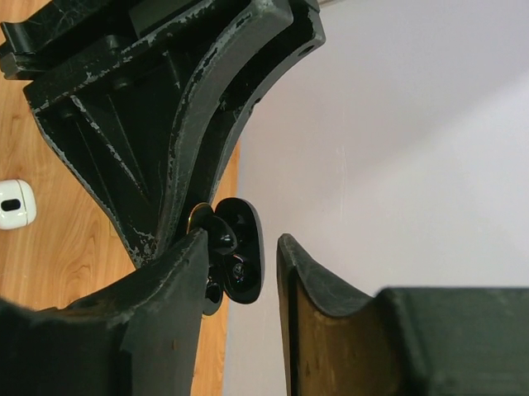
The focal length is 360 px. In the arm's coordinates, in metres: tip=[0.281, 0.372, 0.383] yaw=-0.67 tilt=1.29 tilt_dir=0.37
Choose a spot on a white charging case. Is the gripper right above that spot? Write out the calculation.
White charging case: at (11, 204)
Spot straight below the gripper: (225, 238)
Offset right in the picture ≈ 0.065 m (measured in the arm's xy plane; from this camera angle, the point appears left of the landing spot)
Offset up in the picture ≈ 0.035 m
Picture right, in the arm's axes = (cos(yaw), sin(yaw)) = (cos(-0.67), sin(-0.67)) = (0.784, -0.621)
Picture up, in the arm's axes = (-sin(yaw), cos(yaw)) = (0.621, 0.784)
Move = offset right × picture right + offset up × picture up = 0.065 × (0.784, -0.621) + 0.035 × (0.621, 0.784) = (0.073, -0.013) m
New position = tip + move = (0.281, 0.372) + (0.073, -0.013) = (0.354, 0.359) m
Distance to move = √(0.073² + (-0.013)²) = 0.074 m
Lined up (within 0.02 m)? 0.074 ≥ 0.02, so no
